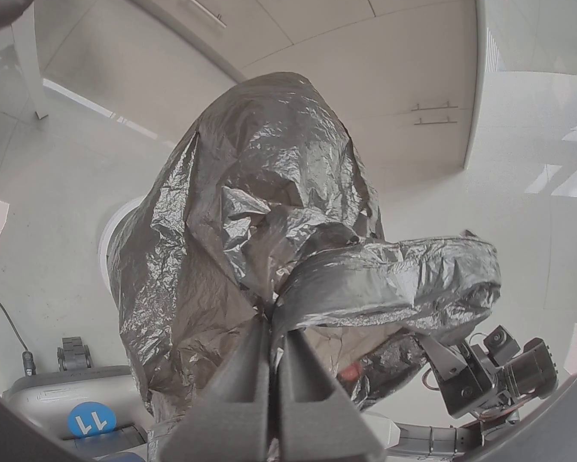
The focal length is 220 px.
Distance, pixel column 72, row 267 to pixel column 373, row 16 in centimeters?
=> Straight line: 91.3 cm.
Could you figure out which of pixel column 322, row 87 and pixel column 404, row 82 is farther away?
=> Pixel column 322, row 87 is more distant.
Tell me which of pixel column 70, row 193 and pixel column 426, row 189 sits nearer to the lens.
=> It's pixel column 70, row 193.
distance camera pixel column 373, row 16
[centimeters]
=> I'd estimate 33.0 cm.
Need depth of pixel column 72, row 267 from the camera. [centimeters]
=> That's 39.6 cm.
